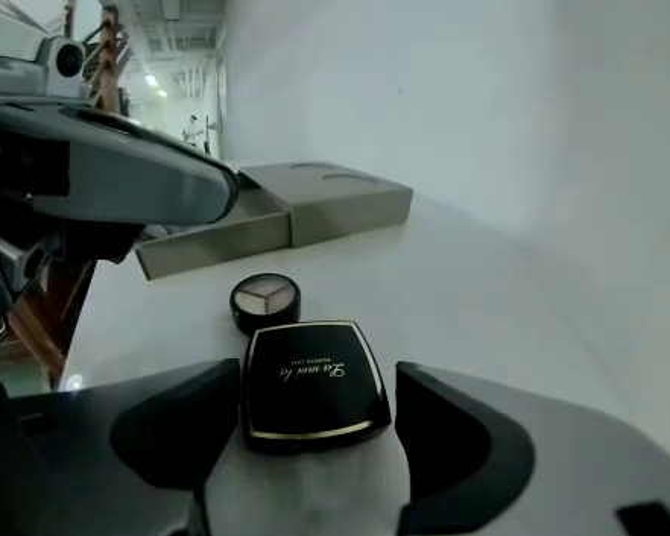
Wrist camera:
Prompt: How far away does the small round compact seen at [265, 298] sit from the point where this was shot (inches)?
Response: Around 5.8 inches.

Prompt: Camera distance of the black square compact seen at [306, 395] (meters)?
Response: The black square compact seen at [306, 395] sits about 0.102 meters away.

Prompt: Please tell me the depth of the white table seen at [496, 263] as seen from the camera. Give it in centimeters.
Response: 25.1 centimeters.

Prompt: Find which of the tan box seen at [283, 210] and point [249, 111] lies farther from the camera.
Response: Point [249, 111] is farther.

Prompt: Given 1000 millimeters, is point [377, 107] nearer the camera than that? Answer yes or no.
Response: Yes

